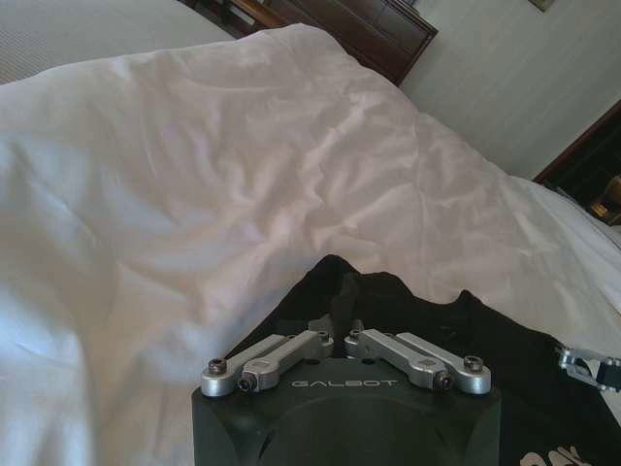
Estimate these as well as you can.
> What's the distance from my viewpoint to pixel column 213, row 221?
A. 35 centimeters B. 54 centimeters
A
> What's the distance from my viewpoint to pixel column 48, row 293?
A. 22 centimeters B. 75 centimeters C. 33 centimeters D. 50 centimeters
A
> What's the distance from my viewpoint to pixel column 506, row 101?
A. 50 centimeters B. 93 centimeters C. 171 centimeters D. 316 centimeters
D
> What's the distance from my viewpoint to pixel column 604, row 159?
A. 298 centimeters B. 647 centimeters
A
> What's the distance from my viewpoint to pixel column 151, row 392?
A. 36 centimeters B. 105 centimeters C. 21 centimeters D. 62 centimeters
C
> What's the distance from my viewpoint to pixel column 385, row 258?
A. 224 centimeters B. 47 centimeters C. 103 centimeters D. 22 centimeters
B
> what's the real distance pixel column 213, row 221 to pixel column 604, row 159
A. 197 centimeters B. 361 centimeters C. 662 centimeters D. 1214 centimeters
B
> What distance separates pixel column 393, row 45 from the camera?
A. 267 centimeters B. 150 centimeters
A
